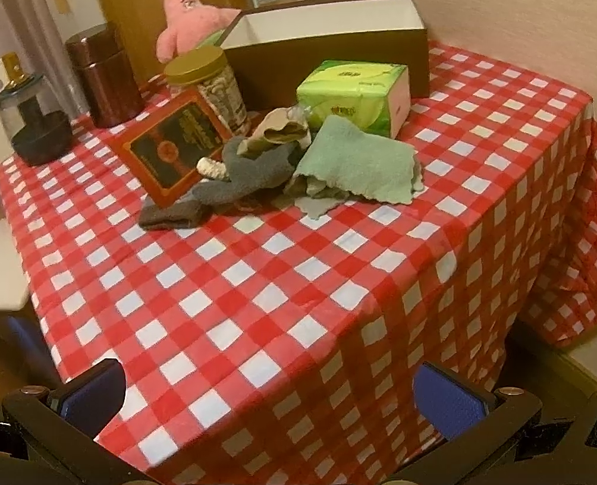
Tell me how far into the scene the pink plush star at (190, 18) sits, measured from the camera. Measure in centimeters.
81.5 centimeters.
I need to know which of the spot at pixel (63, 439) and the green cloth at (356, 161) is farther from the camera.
The green cloth at (356, 161).
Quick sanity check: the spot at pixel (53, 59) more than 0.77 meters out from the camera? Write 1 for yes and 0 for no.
1
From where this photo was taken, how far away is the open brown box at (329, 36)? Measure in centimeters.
60.7 centimeters.
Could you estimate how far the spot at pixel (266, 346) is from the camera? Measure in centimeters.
38.4 centimeters.
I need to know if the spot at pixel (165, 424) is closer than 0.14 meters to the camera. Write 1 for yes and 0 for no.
0
